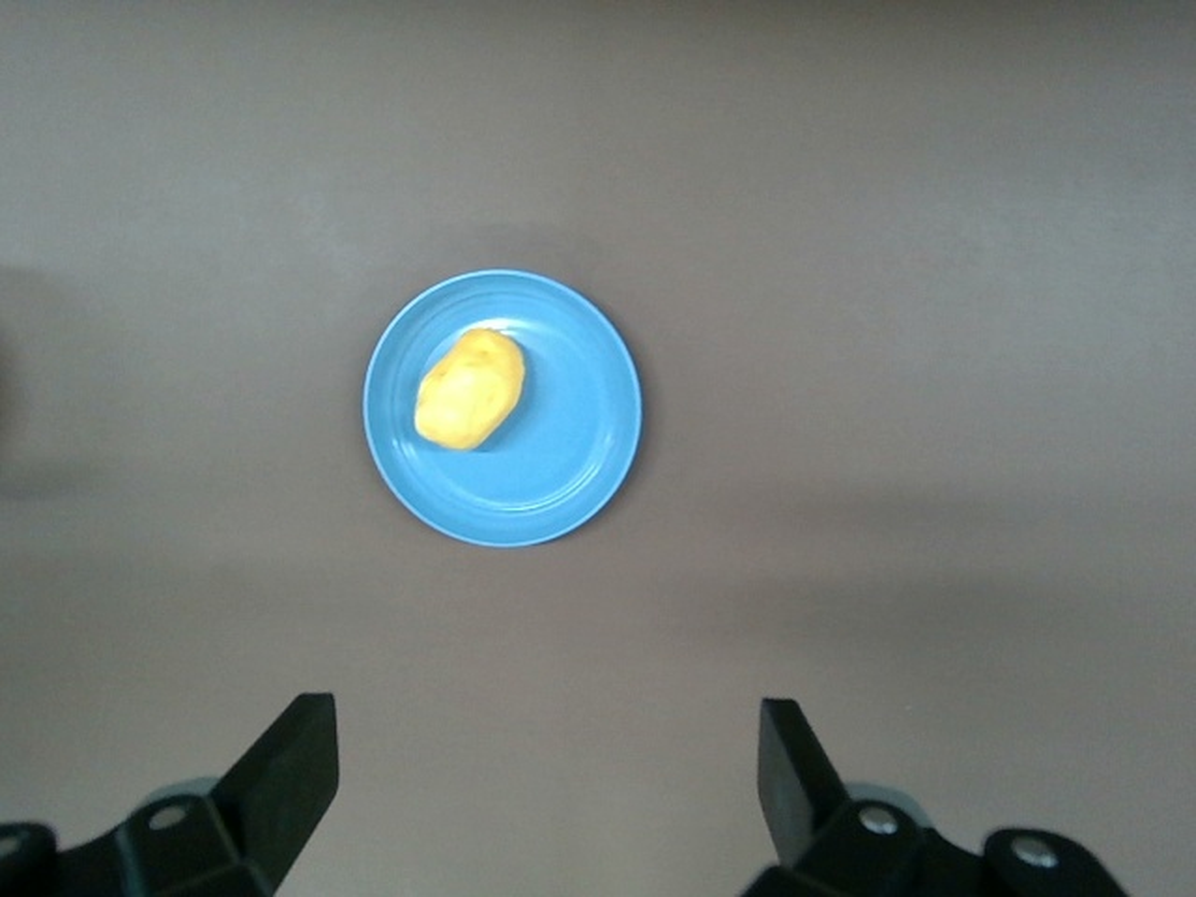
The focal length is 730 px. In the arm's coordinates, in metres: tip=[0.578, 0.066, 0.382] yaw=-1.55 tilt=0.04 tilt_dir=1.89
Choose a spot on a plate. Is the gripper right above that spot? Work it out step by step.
Plate: pixel (550, 468)
Where the gripper would land: (600, 469)
Error right in the image: about -0.038 m
Error up in the image: about 0.000 m
Image right, in the arm's axes = (cos(yaw), sin(yaw)) = (cos(-1.55), sin(-1.55)) = (0.021, -1.000)
Image up, in the arm's axes = (-sin(yaw), cos(yaw)) = (1.000, 0.021)
Move = error right * image right + error up * image up = -0.038 * (0.021, -1.000) + 0.000 * (1.000, 0.021) = (-0.001, 0.038) m
New position = tip + move = (0.578, 0.066) + (-0.001, 0.038) = (0.577, 0.104) m
Length of the move = sqrt((-0.001)^2 + 0.038^2) = 0.038 m
Lined up (within 0.02 m)? 0.038 >= 0.02, so no
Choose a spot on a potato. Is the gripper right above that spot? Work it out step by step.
Potato: pixel (471, 387)
Where the gripper would land: (600, 469)
Error right in the image: about -0.085 m
Error up in the image: about 0.062 m
Image right, in the arm's axes = (cos(yaw), sin(yaw)) = (cos(-1.55), sin(-1.55)) = (0.021, -1.000)
Image up, in the arm's axes = (-sin(yaw), cos(yaw)) = (1.000, 0.021)
Move = error right * image right + error up * image up = -0.085 * (0.021, -1.000) + 0.062 * (1.000, 0.021) = (0.060, 0.086) m
New position = tip + move = (0.578, 0.066) + (0.060, 0.086) = (0.638, 0.152) m
Length of the move = sqrt(0.060^2 + 0.086^2) = 0.105 m
Lined up (within 0.02 m)? 0.105 >= 0.02, so no
